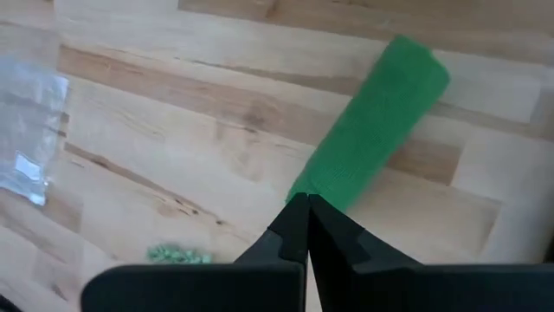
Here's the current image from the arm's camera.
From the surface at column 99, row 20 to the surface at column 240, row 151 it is 22 centimetres.
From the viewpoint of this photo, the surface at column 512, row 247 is 18 centimetres away.
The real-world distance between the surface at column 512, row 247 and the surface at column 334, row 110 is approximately 15 centimetres.
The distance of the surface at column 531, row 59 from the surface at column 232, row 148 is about 22 centimetres.
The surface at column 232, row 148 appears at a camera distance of 24 centimetres.
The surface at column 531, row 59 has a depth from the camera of 17 centimetres.
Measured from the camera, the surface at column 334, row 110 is 21 centimetres away.
